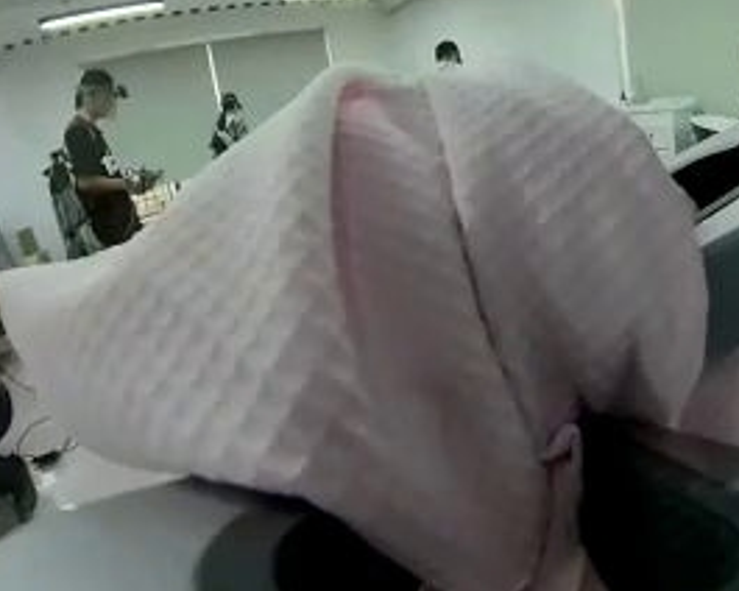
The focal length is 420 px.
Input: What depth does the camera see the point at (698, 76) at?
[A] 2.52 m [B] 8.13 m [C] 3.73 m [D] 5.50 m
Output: [A] 2.52 m
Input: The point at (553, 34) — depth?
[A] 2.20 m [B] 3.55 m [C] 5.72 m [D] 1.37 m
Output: [B] 3.55 m
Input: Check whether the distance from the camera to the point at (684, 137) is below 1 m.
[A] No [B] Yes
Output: [A] No
